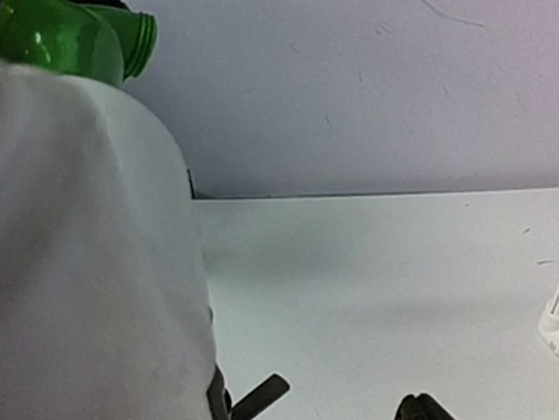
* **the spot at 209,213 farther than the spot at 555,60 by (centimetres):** 13.1
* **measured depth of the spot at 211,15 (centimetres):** 62.9
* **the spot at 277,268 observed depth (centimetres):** 67.5
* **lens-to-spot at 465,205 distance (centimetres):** 73.8
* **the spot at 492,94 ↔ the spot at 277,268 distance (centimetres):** 38.7
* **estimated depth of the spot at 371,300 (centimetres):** 61.9
